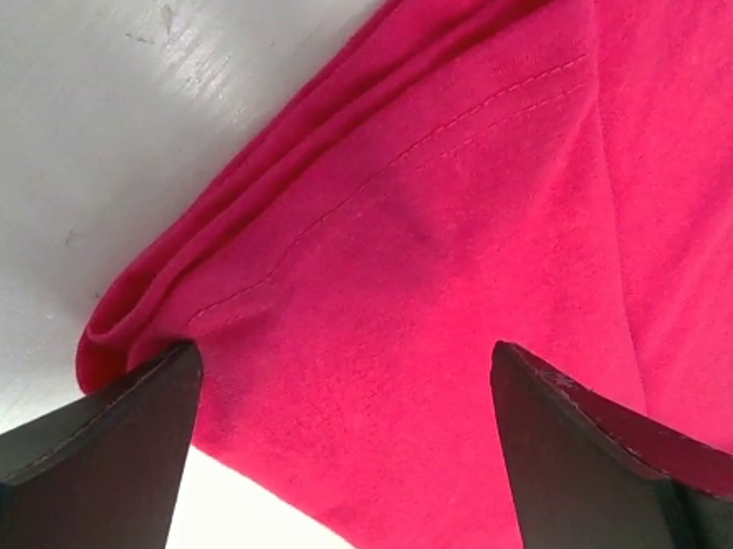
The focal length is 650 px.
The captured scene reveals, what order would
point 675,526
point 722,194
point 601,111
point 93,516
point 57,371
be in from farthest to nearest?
point 722,194
point 601,111
point 57,371
point 93,516
point 675,526

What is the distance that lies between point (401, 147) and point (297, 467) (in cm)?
8.6

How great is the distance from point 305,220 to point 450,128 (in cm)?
3.6

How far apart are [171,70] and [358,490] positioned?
12.3 cm

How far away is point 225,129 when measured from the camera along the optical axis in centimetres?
12.2

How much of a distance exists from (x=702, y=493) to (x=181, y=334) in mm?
101

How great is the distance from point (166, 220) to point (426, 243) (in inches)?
2.33

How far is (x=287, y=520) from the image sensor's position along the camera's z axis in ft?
0.611

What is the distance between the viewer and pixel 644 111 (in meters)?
0.166

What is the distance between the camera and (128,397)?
10.7 cm

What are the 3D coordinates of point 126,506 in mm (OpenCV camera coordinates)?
(-39, 38, 104)

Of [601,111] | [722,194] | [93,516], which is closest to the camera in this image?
[93,516]

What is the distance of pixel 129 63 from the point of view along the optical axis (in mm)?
110

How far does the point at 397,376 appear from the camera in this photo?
0.170 metres

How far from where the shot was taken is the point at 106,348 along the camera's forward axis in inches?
5.11

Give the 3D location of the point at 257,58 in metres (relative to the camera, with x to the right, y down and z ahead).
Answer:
(-0.020, -0.039, 0.118)

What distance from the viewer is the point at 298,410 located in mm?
158

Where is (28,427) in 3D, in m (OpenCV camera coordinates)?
(-0.049, 0.022, 0.092)

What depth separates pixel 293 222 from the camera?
133 millimetres

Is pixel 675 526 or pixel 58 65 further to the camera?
pixel 58 65

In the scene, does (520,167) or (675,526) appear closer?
(675,526)

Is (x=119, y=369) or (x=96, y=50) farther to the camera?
(x=119, y=369)
